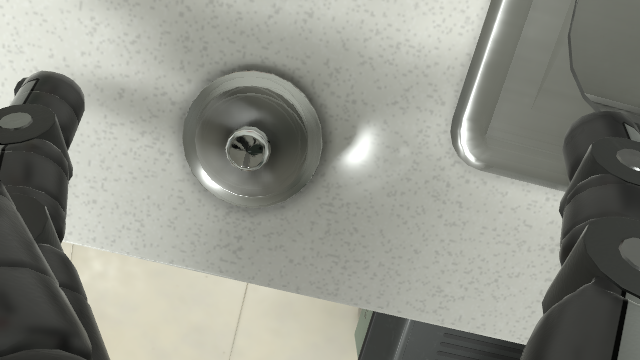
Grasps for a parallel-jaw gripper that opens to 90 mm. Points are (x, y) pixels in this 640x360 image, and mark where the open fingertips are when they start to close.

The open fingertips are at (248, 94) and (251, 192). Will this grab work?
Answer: Yes

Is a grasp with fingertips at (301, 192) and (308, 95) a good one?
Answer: No

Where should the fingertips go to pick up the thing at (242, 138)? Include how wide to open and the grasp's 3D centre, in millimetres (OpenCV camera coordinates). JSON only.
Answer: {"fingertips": [[209, 123], [290, 164]], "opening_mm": 42, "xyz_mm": [-33, -17, 228]}

